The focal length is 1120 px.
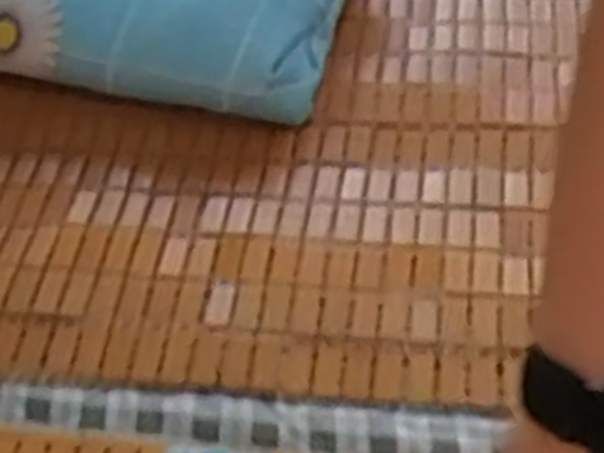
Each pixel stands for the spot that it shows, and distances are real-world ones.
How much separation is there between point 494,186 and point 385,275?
0.304ft

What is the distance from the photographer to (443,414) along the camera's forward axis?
56.9 cm

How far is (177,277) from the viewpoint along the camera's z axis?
0.626 meters

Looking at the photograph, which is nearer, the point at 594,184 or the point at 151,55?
the point at 594,184

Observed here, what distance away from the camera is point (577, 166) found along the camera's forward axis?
35.8 centimetres

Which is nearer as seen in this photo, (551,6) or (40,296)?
(40,296)

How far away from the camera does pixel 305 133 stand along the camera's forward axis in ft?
2.278

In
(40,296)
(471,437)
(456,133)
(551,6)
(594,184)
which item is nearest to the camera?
(594,184)

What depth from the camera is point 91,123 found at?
2.330ft

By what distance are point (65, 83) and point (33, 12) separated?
2.05 inches

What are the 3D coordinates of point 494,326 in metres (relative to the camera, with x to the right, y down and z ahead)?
(0.101, 0.052, 0.598)

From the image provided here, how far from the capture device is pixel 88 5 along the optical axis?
26.65 inches

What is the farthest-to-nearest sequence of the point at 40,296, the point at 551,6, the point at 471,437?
the point at 551,6, the point at 40,296, the point at 471,437

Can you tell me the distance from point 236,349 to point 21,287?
128 millimetres

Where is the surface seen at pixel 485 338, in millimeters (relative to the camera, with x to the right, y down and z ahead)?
(96, 58, 595)

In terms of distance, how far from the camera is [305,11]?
0.700 metres

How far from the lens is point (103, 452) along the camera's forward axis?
0.559 metres

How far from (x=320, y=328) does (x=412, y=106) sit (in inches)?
6.83

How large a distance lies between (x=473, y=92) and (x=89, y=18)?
24.4 cm

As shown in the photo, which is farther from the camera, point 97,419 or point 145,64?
point 145,64

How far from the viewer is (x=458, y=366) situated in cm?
58.7

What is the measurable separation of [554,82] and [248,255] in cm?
23.3

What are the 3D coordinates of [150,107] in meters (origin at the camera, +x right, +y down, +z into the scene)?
(-0.096, -0.075, 0.703)
